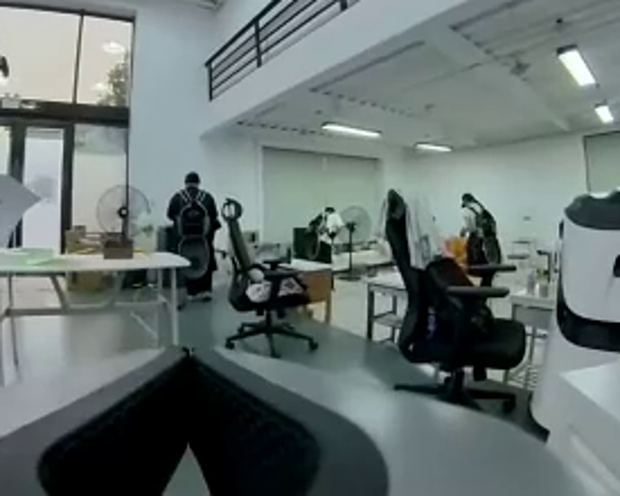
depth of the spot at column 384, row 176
6.337 m, roughly.
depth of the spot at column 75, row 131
3.878 m, roughly.
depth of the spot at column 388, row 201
1.774 m, roughly.
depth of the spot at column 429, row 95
4.072 m, roughly.
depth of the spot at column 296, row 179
5.761 m, roughly.
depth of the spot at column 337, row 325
3.376 m, roughly.
